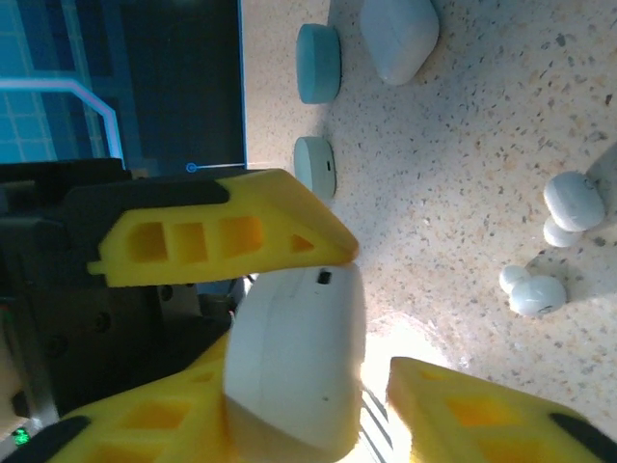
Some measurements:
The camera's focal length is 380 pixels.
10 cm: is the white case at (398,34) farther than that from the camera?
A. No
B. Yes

B. Yes

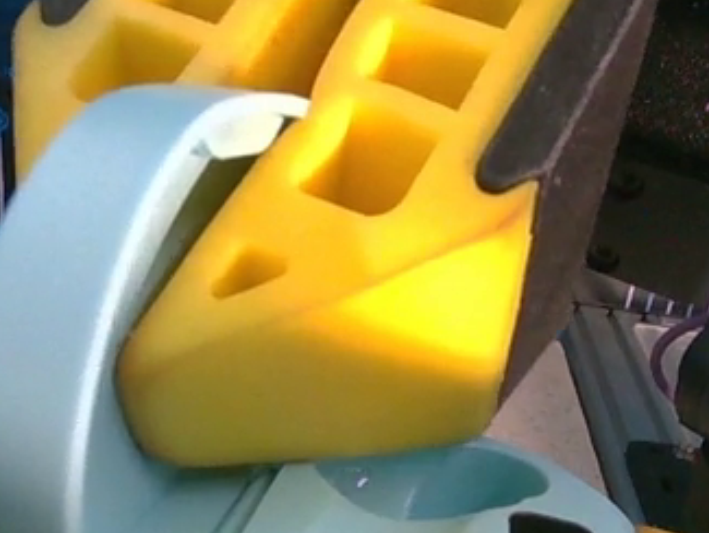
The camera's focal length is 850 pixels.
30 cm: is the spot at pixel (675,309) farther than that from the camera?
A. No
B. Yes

B. Yes

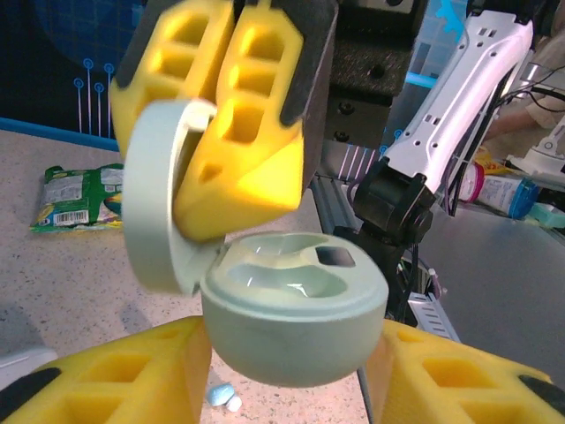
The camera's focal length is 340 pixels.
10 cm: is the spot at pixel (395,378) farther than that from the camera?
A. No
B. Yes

A. No

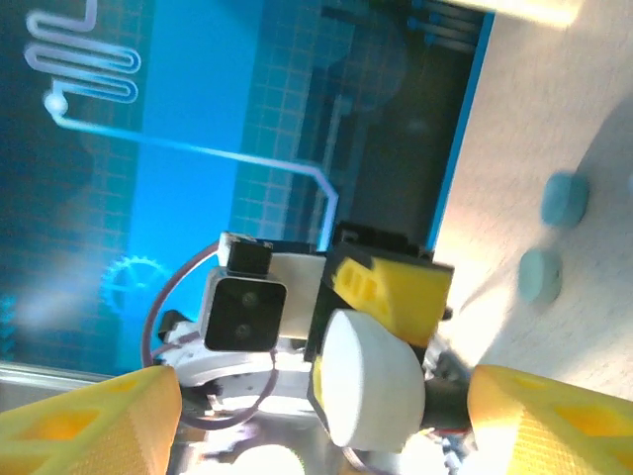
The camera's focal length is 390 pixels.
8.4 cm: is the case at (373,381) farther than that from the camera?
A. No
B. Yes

B. Yes

